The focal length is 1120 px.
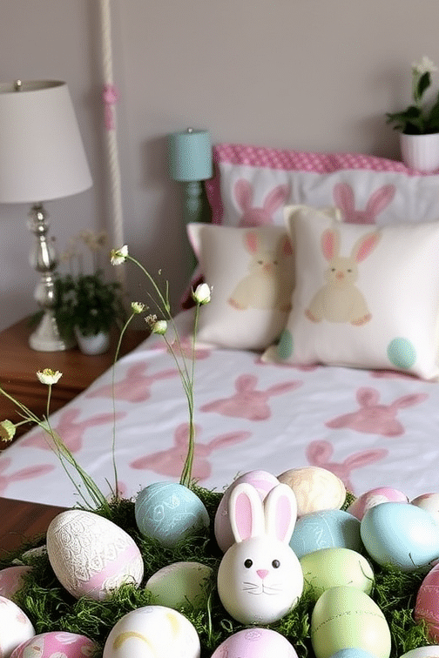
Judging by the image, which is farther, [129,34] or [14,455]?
[129,34]

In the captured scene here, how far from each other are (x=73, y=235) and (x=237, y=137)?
1.97 ft

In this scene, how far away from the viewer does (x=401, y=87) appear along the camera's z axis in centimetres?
289

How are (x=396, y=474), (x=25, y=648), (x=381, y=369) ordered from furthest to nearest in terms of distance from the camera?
1. (x=381, y=369)
2. (x=396, y=474)
3. (x=25, y=648)

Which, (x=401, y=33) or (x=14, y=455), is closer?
(x=14, y=455)

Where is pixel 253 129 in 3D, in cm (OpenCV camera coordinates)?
(9, -53, 308)

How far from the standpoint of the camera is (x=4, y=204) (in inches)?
132

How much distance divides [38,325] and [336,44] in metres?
1.09

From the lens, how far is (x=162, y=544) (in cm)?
118

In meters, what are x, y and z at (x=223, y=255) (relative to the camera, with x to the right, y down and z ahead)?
(0.01, -0.18, 2.74)

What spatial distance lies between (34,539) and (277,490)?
370mm

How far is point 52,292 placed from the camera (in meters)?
3.12

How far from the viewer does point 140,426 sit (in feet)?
7.36

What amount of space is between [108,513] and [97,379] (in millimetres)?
1419

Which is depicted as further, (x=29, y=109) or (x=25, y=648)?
(x=29, y=109)

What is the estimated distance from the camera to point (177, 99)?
3135mm

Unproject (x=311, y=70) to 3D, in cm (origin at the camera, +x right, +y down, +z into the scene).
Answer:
(24, -67, 297)

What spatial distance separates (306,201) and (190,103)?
0.50m

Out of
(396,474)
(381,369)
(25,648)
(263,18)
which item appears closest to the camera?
(25,648)

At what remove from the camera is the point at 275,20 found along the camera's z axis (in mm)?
2974

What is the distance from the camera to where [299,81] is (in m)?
2.99

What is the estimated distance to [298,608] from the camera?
3.43ft

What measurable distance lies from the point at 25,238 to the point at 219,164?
738mm
